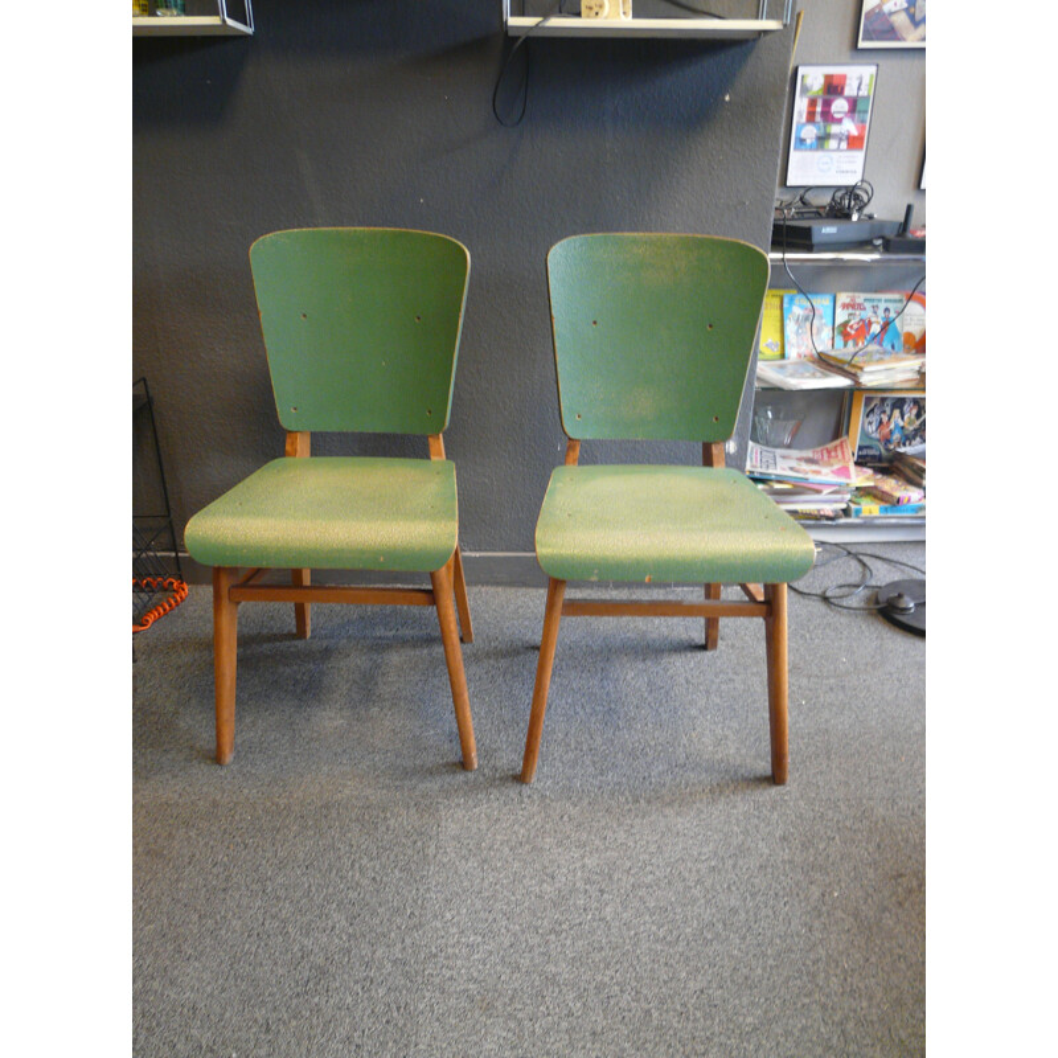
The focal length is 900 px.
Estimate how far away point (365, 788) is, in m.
1.28
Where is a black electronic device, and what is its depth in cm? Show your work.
Pixel: (829, 233)
Opposite edges: (771, 234), (899, 229)
Size in pixels = √((899 − 771)² + (234 − 229)²) = 128 px
Physical size ≈ 25.0 cm
Distance from the camera = focal length × physical size / size in pixels = 900 × 25.0 / 128 = 175.8 cm
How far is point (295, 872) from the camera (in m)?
1.17
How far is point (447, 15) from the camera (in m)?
1.46
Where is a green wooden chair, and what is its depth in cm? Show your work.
Pixel: (660, 389)
Opposite edges: (644, 234), (779, 782)
Size in pixels = √((779 − 644)² + (782 − 234)²) = 564 px
Physical size ≈ 86.2 cm
Distance from the camera = focal length × physical size / size in pixels = 900 × 86.2 / 564 = 137.6 cm
